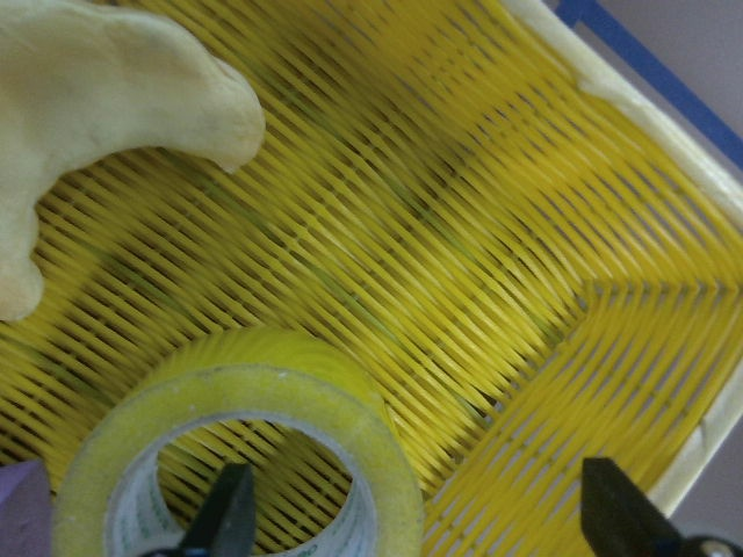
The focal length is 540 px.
Work out how far the gripper fingertips are from the tape at (285,377). Report lengths in cm. Tell me briefly.
4.7 centimetres.
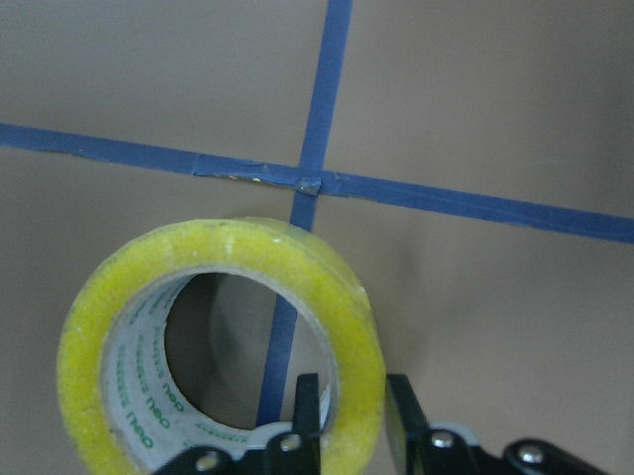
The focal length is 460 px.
Work out how far the gripper fingertips are from the tape at (129,418). Report lengths in cm. Tell me briefly.
8.2 centimetres.
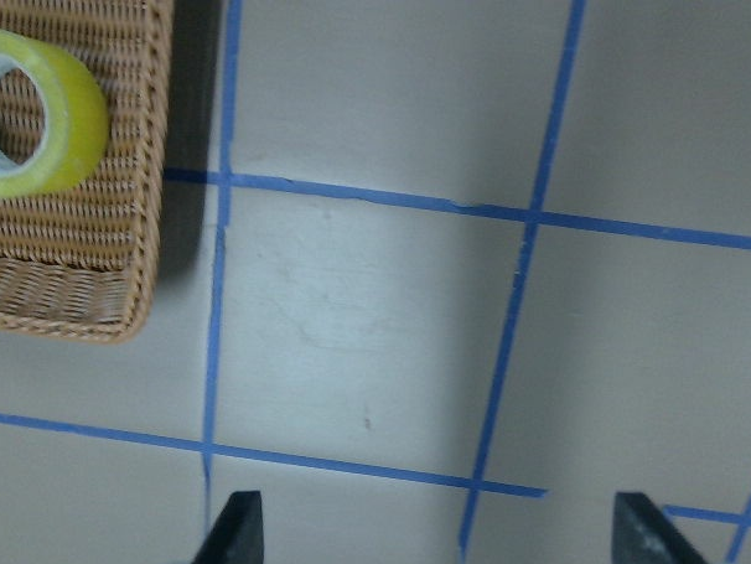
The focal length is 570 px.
Work out how far the gripper fingertips are from the tape at (67,155). Report lengths in cm. Tell me briefly.
36.2 centimetres.
